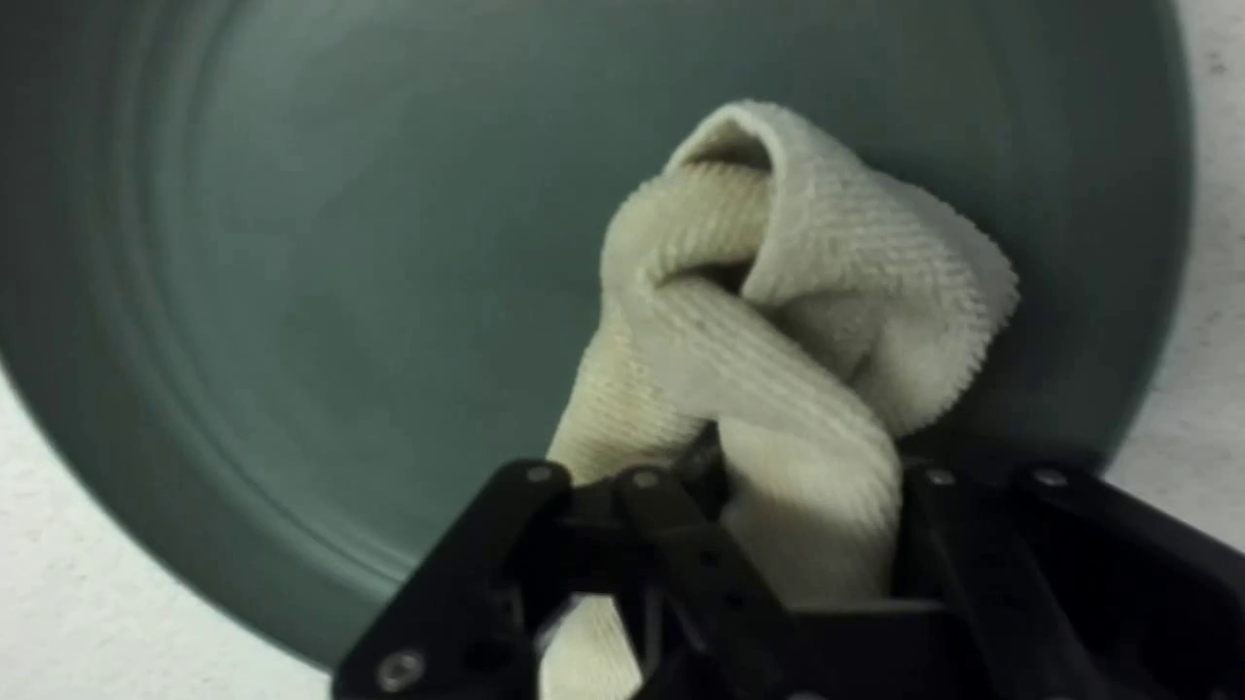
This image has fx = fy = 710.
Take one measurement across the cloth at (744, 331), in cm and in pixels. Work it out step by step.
True span ≈ 7.3 cm
Opposite edges: (604, 247), (909, 431)
Span in pixels = √((909 − 604)² + (431 − 247)²) = 356 px
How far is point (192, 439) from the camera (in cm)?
20.1
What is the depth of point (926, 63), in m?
0.14
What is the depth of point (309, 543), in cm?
21.2
